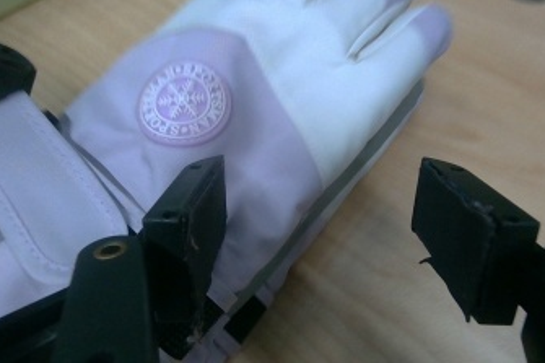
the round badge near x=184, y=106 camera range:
9 cm.
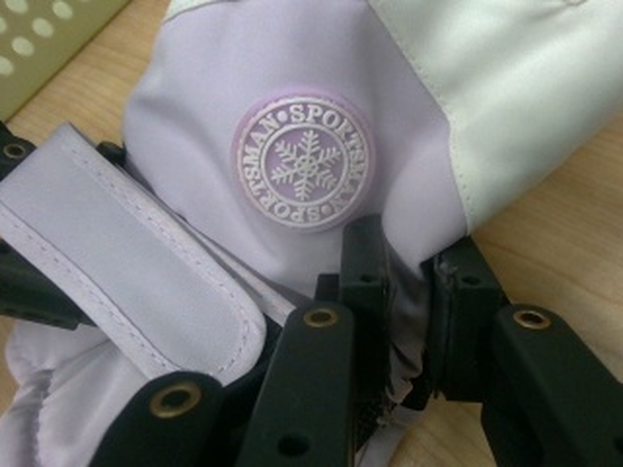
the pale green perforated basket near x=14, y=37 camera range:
23 cm.
